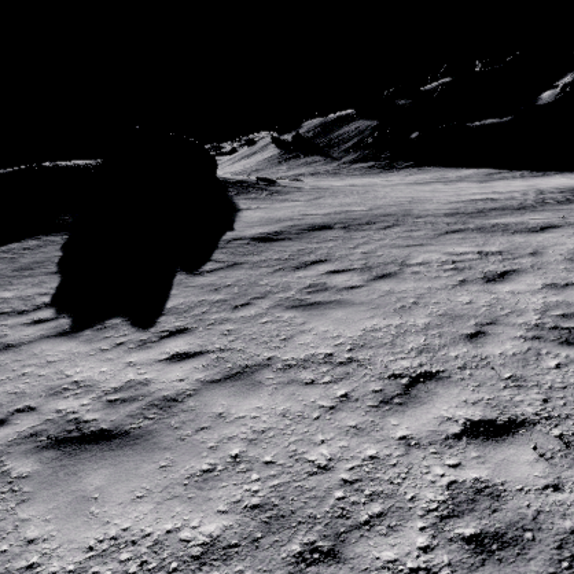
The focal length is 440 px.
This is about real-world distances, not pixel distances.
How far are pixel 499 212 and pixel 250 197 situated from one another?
42.4 ft

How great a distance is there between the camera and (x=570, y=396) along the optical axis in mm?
3950

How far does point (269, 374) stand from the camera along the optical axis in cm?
529

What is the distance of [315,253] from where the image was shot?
11040 mm

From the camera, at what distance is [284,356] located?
5.70 meters

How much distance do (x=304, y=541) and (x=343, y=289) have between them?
5544 mm

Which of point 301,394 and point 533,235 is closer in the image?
point 301,394

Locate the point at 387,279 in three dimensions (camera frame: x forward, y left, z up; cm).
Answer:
(821, -193, 12)

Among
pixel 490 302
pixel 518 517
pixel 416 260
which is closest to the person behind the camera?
pixel 518 517

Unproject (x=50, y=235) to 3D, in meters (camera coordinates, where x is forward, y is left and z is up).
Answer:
(17.30, 8.80, 1.85)

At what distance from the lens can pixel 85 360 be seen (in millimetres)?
6583

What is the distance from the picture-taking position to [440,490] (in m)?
3.09

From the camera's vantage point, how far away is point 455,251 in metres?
9.40

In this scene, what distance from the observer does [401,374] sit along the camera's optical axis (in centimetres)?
482

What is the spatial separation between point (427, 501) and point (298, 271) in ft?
22.9

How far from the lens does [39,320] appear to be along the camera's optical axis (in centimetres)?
879

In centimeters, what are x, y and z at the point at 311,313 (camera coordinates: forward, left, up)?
(707, -41, -45)

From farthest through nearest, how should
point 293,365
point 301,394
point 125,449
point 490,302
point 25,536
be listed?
point 490,302 > point 293,365 > point 301,394 > point 125,449 > point 25,536

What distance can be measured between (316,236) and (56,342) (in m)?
7.54

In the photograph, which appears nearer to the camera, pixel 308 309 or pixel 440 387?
pixel 440 387

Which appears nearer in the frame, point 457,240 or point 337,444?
point 337,444

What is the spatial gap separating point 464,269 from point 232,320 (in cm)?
440

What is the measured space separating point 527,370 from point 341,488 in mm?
2580
